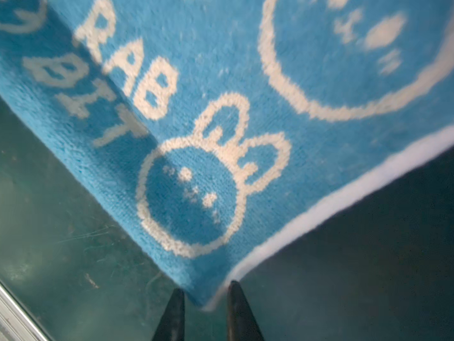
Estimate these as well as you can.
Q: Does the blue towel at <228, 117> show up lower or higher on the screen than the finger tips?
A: higher
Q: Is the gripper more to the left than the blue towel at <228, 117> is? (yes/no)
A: yes
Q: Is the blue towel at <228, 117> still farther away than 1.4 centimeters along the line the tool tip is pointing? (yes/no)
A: yes
